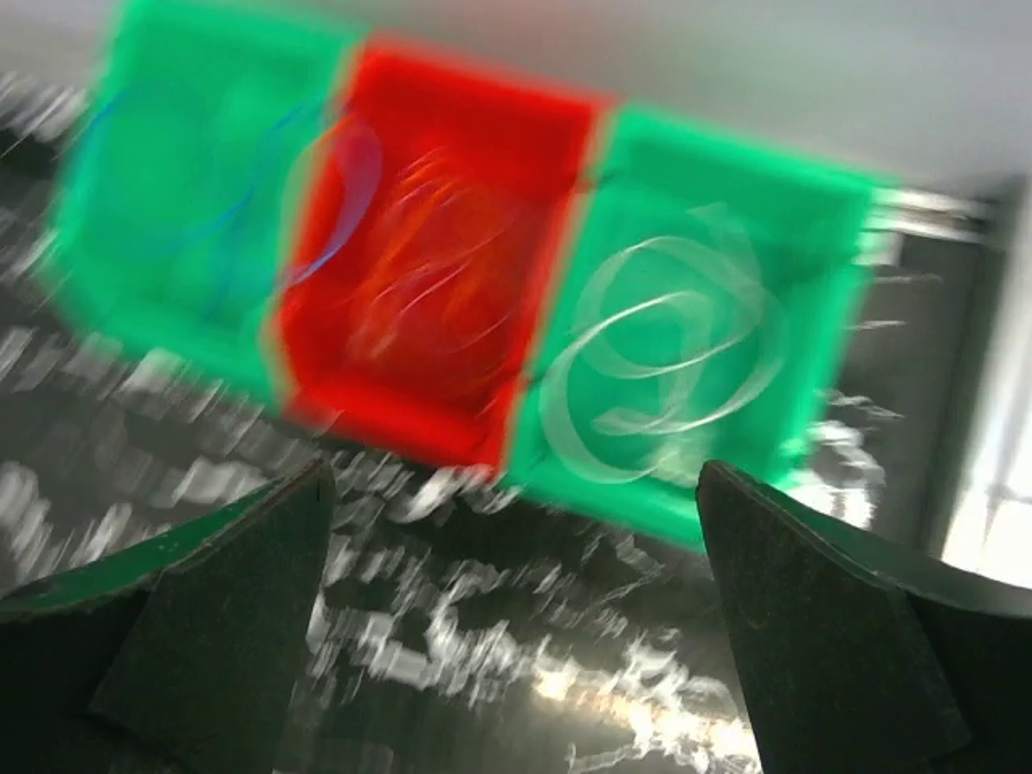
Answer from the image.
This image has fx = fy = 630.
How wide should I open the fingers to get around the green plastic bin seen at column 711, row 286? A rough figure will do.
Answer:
12 centimetres
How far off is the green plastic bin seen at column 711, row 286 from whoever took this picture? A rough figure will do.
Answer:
34 centimetres
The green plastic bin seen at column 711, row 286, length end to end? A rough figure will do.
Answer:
18 centimetres
